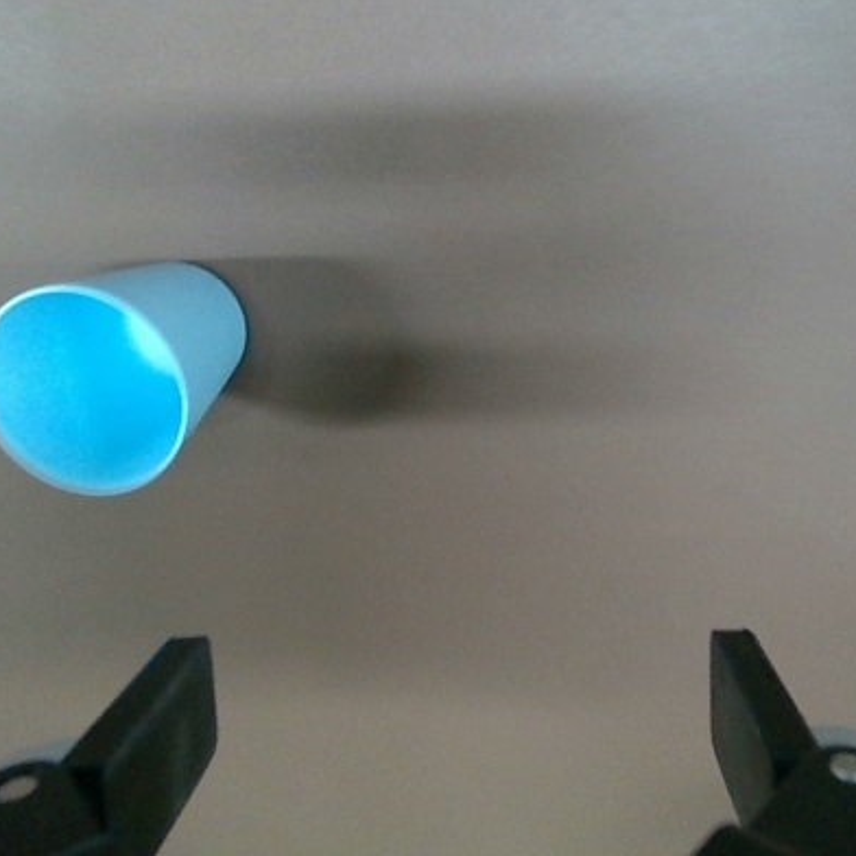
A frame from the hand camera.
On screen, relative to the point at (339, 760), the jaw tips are higher.
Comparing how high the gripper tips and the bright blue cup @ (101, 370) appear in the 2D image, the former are lower.
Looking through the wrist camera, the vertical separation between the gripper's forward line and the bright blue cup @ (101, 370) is 23 mm up.
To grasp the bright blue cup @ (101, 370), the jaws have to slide left.
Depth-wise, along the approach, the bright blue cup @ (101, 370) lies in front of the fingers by 193 mm.
